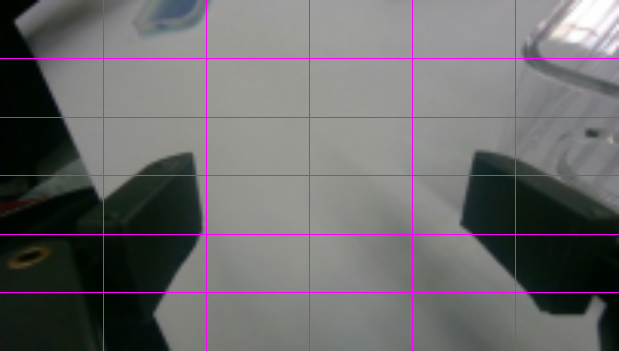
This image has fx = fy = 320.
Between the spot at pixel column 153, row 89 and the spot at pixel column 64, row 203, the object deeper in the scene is the spot at pixel column 153, row 89.
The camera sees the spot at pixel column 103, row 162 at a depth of 23.7 centimetres.
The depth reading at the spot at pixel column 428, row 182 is 15.4 centimetres.
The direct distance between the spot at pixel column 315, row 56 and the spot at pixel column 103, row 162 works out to 17.7 centimetres.
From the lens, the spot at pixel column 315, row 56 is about 22.1 centimetres away.
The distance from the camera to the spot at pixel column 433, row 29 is 19.9 centimetres.
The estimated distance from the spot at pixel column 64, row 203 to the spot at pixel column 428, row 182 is 24.5 centimetres.
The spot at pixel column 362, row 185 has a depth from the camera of 16.4 centimetres.
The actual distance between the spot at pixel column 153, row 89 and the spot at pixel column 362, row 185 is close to 19.9 centimetres.
